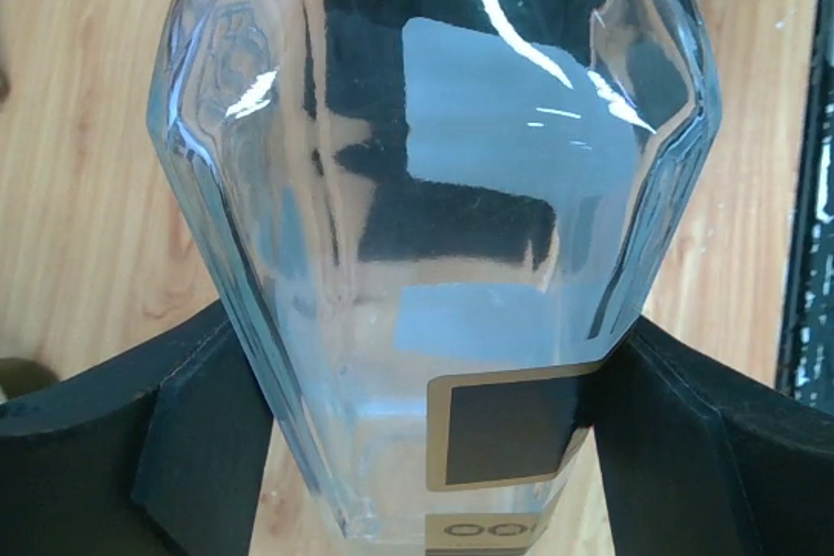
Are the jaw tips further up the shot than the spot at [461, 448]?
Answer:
yes
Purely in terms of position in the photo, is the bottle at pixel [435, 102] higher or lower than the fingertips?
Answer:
higher
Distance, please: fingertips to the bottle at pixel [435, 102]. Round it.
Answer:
9 centimeters
